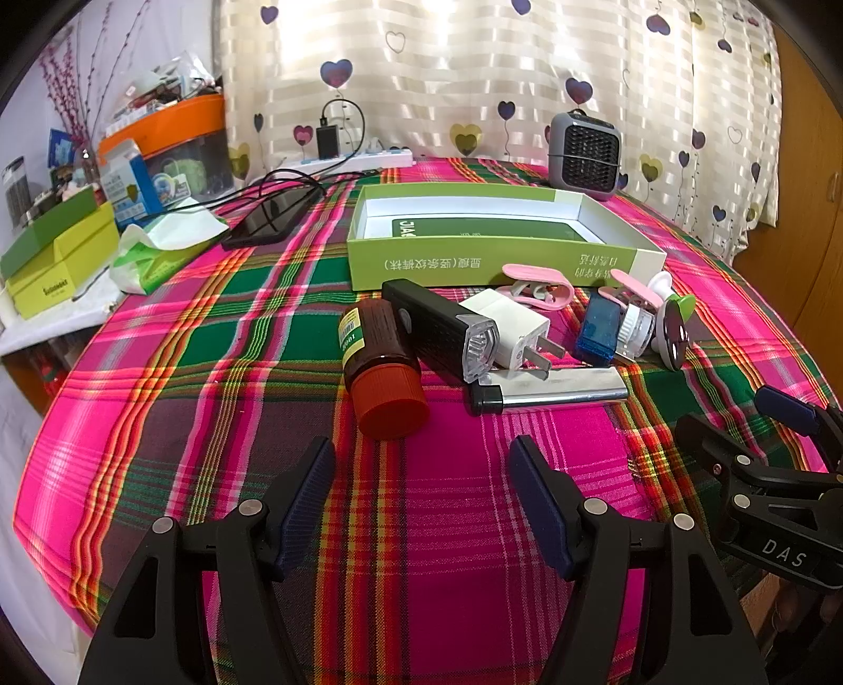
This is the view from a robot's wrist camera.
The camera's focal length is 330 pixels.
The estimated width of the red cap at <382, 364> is 25 mm.
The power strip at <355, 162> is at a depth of 486 mm.
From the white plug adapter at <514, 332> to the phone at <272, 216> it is 297 mm.
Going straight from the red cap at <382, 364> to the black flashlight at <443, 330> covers 29 mm.
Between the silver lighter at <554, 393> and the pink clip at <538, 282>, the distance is 79 mm.
